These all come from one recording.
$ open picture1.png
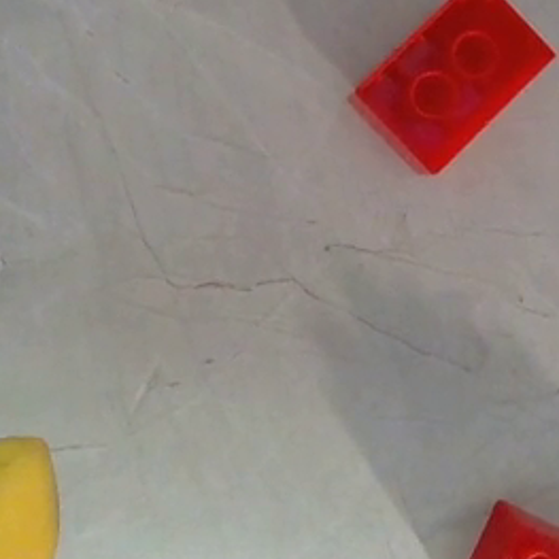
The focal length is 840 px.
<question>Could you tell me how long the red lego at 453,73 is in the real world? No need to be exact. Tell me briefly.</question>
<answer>Around 5 cm, longest side.</answer>
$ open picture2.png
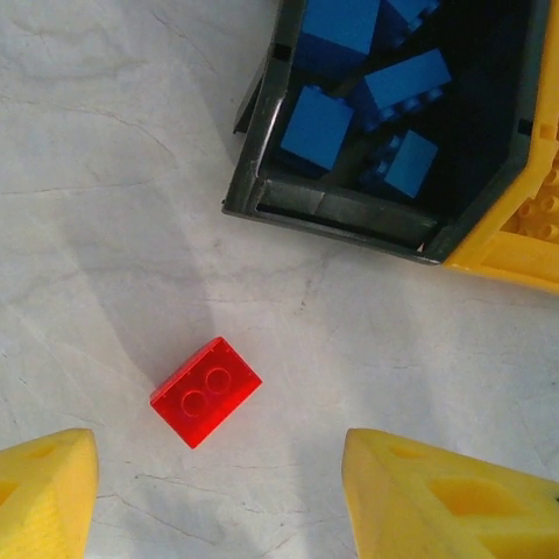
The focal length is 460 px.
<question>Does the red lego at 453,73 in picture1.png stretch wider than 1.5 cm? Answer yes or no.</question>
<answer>yes</answer>
